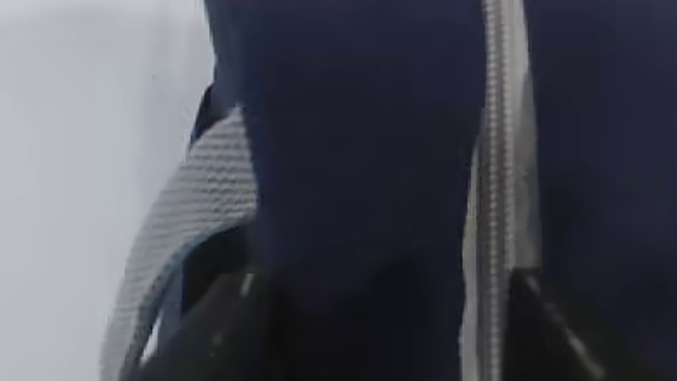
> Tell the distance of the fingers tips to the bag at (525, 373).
approx. 2.1 cm
